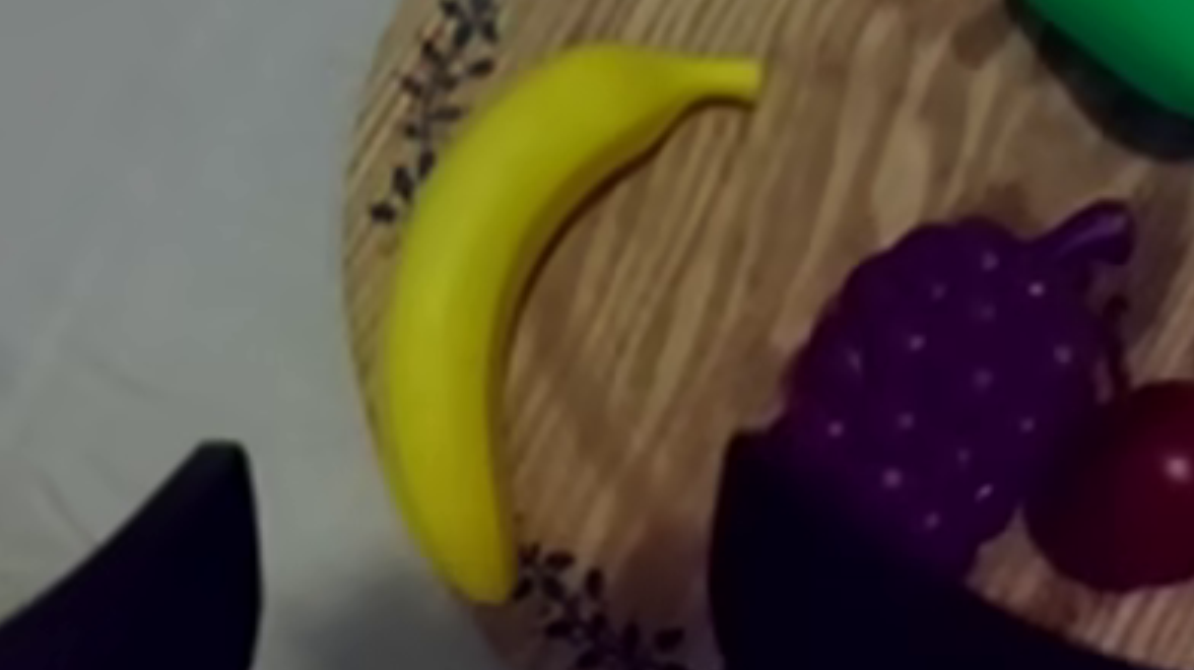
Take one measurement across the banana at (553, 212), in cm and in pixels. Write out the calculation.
True size ≈ 13.4 cm
Edge pixels: (402, 516), (636, 47)
Apparent size = sqrt((636 - 402)^2 + (516 - 47)^2) = 524 px
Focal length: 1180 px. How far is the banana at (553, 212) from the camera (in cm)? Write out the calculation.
Depth = focal length * true size / apparent size = 1180 * 13.4 / 524 = 30.2 cm
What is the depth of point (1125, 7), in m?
0.253
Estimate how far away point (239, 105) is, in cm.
36.6
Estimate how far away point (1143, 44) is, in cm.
25.3
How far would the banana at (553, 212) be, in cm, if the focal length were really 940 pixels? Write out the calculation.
Depth = focal length * true size / apparent size = 940 * 13.4 / 524 = 24.0 cm
